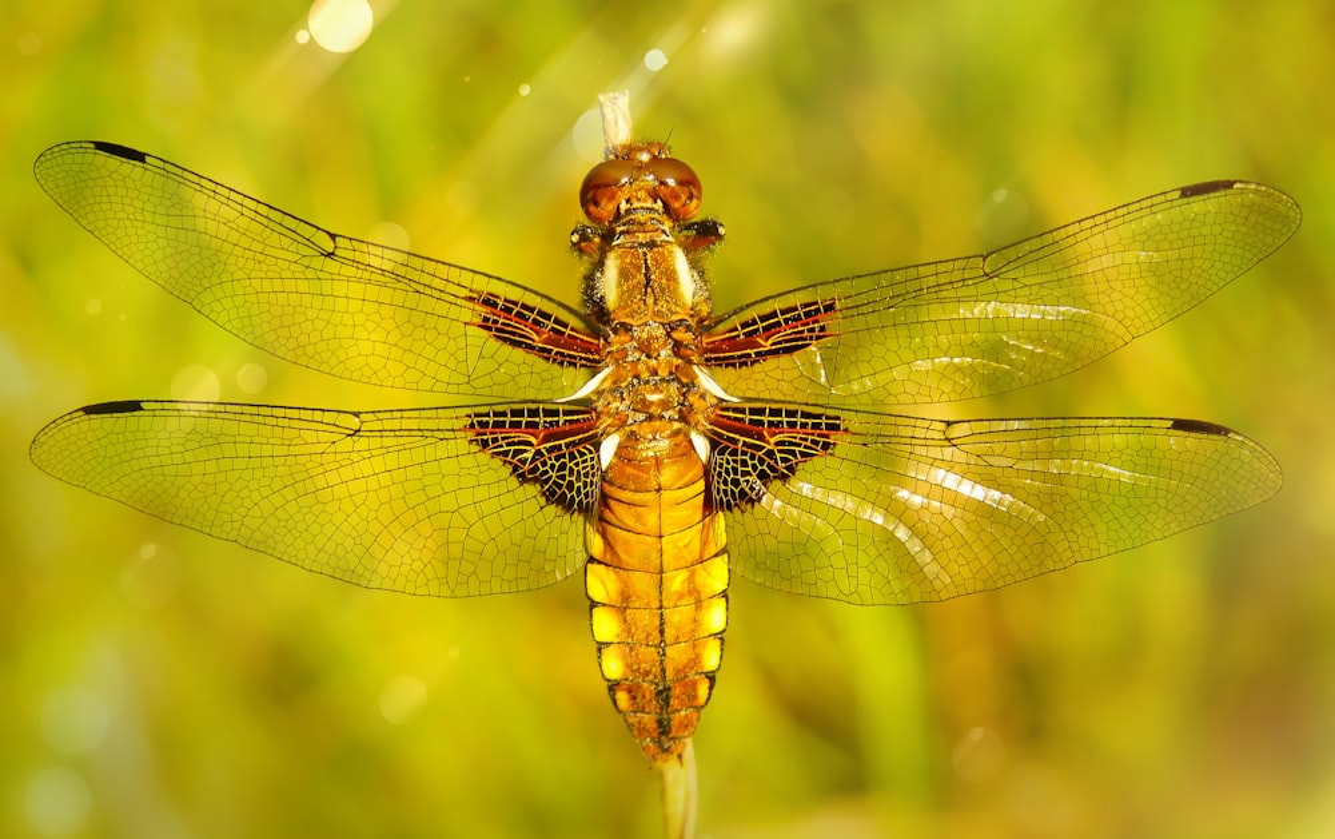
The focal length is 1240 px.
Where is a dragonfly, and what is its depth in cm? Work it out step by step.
Pixel: (666, 412)
Opposite edges: (59, 421), (1274, 468)
Span in pixels = √((1274 - 59)² + (468 - 421)²) = 1216 px
Real span ≈ 7.2 cm
Depth = focal length × real span / span in pixels = 1240 × 7.2 / 1216 = 7.3 cm
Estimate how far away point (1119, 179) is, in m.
0.087
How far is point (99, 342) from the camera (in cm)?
8.6
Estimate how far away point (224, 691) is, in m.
0.087
